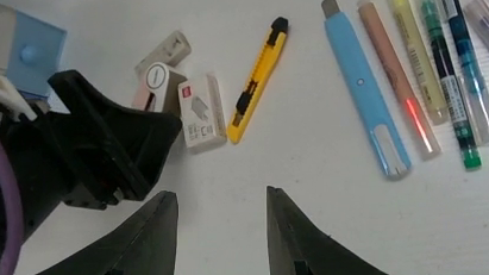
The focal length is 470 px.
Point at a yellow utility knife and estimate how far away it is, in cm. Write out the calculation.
Location: (265, 63)
Edges: (231, 139), (285, 19)
Apparent size = √((285 − 231)² + (139 − 19)²) = 132 px
Real size ≈ 10.1 cm
Depth = focal length × real size / apparent size = 470 × 10.1 / 132 = 36.0 cm
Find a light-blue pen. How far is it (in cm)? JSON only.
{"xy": [384, 138], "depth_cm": 30.6}
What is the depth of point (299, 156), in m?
0.345
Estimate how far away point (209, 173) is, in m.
0.381
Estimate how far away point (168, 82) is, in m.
0.385
